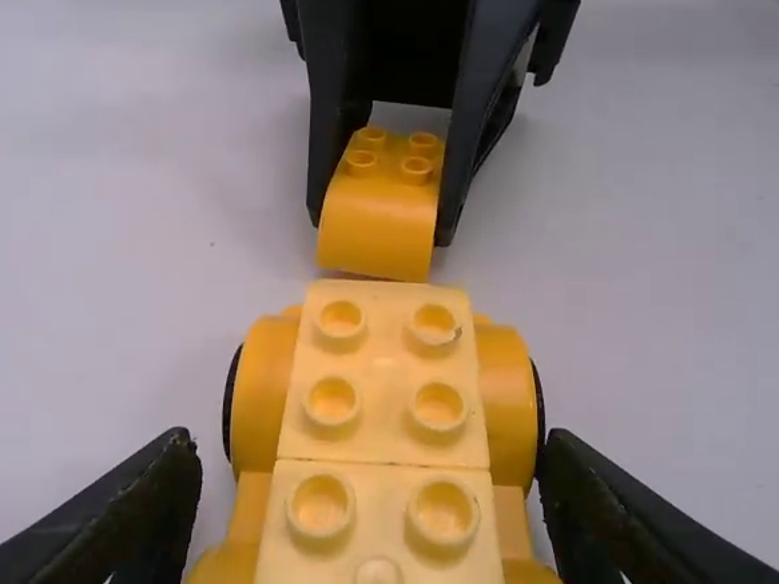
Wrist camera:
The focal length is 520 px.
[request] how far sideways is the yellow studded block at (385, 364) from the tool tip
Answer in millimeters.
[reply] 3 millimeters to the right.
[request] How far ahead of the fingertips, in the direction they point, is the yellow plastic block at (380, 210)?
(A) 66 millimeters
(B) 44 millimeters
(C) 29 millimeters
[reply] A
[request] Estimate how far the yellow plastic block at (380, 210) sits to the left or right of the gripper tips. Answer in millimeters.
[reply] 4 millimeters to the right.
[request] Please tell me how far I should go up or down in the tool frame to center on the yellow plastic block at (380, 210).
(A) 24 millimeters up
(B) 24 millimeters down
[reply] A
